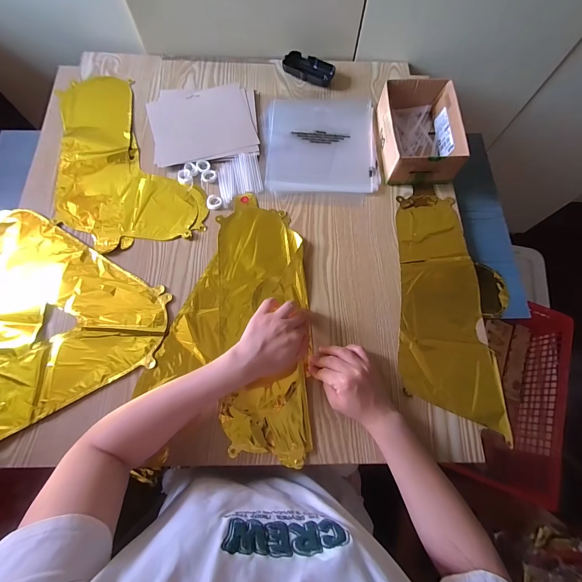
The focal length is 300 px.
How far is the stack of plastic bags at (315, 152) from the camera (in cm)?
57.8
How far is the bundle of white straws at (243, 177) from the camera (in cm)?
54.7
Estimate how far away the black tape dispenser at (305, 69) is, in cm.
63.0
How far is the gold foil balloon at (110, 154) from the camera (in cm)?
56.5
